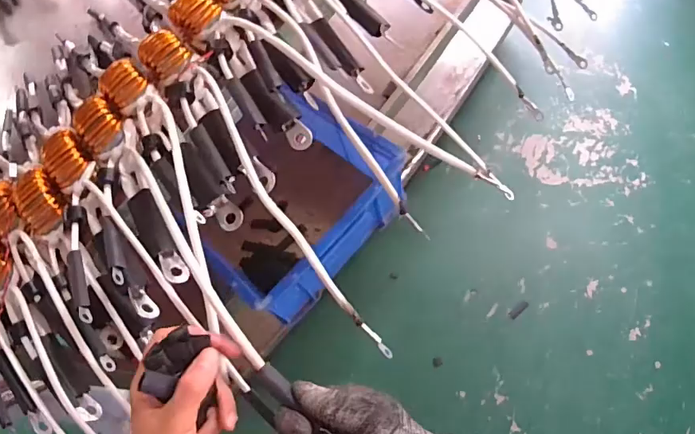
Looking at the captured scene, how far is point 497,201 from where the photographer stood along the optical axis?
1372 millimetres

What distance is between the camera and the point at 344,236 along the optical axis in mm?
686

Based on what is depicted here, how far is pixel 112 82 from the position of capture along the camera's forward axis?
1.391 feet

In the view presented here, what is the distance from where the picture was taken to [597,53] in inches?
63.28

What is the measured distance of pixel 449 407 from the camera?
121.6 cm

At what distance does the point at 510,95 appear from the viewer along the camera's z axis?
1522mm

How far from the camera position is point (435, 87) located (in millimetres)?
1385

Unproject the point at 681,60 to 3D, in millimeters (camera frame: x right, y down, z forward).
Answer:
(1397, -587, 1568)

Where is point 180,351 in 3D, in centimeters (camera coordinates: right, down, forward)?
(-10.7, 9.0, 30.2)

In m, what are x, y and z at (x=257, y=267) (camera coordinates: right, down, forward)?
(-0.152, 0.086, 0.821)

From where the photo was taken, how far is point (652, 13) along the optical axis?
177.4 cm

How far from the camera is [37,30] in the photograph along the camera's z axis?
61.1cm
